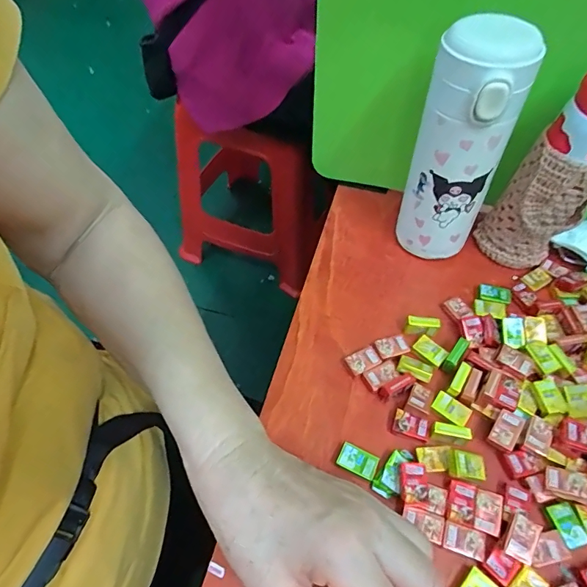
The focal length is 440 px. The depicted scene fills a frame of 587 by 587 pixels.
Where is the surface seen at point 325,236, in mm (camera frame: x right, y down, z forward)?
(30, -54, 418)

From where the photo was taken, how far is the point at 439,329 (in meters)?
0.345

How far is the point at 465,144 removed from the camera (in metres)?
0.309

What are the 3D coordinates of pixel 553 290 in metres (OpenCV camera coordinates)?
(0.225, -0.002, 0.378)

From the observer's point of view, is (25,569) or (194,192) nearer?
(25,569)

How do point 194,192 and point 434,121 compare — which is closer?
point 434,121

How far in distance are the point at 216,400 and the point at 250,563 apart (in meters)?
0.087

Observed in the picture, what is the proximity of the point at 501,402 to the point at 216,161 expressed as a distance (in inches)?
45.99

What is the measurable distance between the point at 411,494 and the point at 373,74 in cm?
30.3

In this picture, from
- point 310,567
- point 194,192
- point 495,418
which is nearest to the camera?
point 310,567

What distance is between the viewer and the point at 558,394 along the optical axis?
0.313m

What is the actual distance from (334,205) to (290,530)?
0.308 meters

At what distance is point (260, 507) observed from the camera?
216 millimetres

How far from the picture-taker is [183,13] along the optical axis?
83.7 centimetres

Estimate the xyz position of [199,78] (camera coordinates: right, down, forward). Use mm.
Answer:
(-188, -433, 898)

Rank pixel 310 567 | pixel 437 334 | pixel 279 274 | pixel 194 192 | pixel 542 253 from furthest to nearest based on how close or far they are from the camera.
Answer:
pixel 279 274 > pixel 194 192 > pixel 542 253 > pixel 437 334 > pixel 310 567

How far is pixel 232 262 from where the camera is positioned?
4.084ft

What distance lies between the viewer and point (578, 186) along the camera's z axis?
1.060 ft

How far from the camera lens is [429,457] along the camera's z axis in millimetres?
291

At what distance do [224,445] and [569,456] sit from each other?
23.2 cm

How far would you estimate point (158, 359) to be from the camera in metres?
0.272

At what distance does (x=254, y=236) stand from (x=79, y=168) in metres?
0.813
